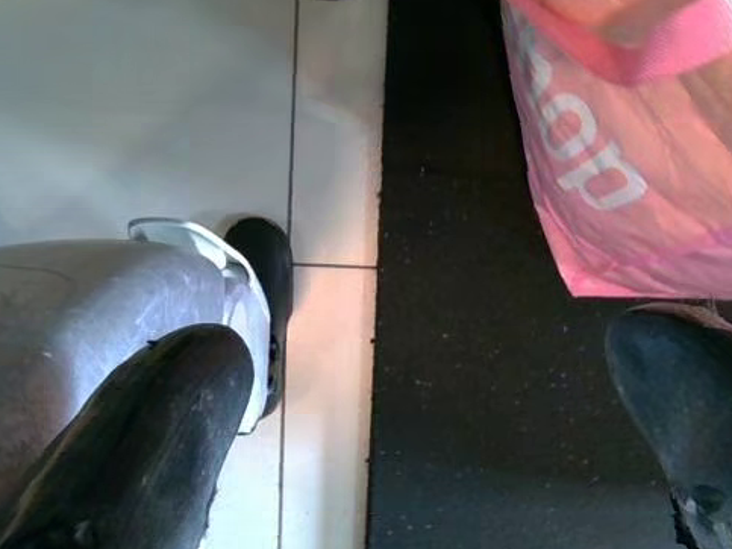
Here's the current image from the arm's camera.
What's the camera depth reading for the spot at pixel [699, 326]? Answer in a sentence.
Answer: The camera depth at the spot at pixel [699, 326] is 3.2 inches.
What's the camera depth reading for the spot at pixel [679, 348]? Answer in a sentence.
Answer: The camera depth at the spot at pixel [679, 348] is 3.2 inches.
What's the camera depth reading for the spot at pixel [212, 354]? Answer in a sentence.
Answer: The camera depth at the spot at pixel [212, 354] is 3.5 inches.
